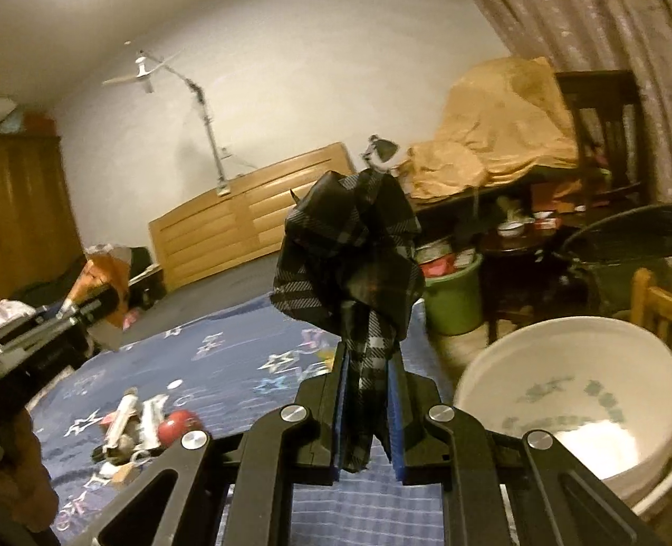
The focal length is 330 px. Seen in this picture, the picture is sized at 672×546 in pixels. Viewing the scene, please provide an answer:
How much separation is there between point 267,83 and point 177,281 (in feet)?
4.87

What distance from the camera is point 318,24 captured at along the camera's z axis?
1.72 m

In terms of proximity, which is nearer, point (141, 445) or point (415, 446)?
point (415, 446)

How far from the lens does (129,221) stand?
211.2 centimetres

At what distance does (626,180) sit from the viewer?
2.646 ft

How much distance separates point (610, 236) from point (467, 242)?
840 mm

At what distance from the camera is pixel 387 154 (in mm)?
1610

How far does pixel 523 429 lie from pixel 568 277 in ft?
3.65

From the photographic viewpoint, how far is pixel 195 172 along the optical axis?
201.7 centimetres

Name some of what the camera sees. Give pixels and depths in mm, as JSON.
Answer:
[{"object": "dark fan", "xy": [637, 236], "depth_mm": 499}, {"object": "red ball", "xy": [177, 425], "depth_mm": 385}, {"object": "cluttered table", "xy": [519, 241], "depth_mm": 956}, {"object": "crumpled black plaid wrapper", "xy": [352, 251], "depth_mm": 111}, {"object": "green bin", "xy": [454, 298], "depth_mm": 1324}]

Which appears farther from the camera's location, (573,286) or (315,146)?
(315,146)

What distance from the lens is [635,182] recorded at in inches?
31.37

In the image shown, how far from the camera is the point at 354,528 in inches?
8.42

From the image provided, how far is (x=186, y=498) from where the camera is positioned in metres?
0.05

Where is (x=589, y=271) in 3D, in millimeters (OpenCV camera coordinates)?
(813, 0, 812)

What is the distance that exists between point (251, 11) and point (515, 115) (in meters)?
1.90

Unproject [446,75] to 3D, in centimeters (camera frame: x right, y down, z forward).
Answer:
(69.8, -130.5, 176.2)

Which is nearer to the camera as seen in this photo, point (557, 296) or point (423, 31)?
point (557, 296)
